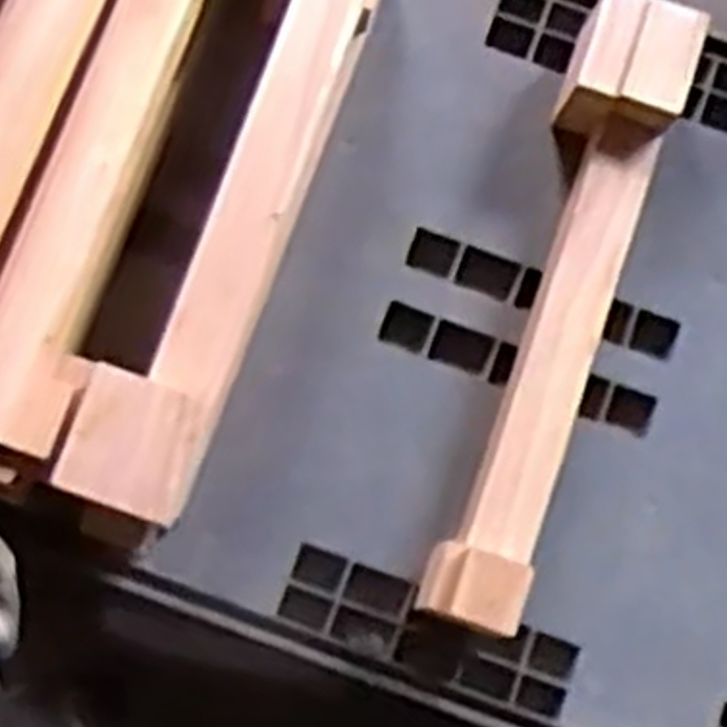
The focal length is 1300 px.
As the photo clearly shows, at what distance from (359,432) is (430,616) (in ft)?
0.657

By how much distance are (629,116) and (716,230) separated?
0.171 meters

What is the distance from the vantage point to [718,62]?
149.3 cm

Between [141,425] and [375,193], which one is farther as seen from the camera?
[375,193]

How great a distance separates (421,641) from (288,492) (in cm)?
20.0

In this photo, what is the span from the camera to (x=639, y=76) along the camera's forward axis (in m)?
1.366

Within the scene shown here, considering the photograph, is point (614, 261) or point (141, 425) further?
point (614, 261)

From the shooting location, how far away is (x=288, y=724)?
1.332 metres

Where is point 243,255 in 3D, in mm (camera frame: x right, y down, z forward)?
(-113, -102, 1232)

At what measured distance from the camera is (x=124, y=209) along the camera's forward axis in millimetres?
1282

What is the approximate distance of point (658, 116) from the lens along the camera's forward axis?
1372mm

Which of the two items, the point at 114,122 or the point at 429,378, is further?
the point at 429,378

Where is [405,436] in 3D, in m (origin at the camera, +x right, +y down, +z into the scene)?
(0.043, 0.076, 1.358)

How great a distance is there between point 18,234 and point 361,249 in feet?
1.312

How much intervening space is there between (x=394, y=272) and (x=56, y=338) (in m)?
0.392

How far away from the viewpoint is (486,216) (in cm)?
142.9

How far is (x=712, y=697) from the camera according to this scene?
1.317 m

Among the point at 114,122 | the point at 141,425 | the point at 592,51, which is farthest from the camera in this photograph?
the point at 592,51

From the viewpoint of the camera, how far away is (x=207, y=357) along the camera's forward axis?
119.4 centimetres

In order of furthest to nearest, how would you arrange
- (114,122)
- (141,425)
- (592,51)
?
(592,51) → (114,122) → (141,425)

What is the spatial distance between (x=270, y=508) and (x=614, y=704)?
1.289ft

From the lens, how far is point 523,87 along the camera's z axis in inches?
58.06

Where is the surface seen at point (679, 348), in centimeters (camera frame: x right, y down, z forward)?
(33.5, -1.6, 141.3)
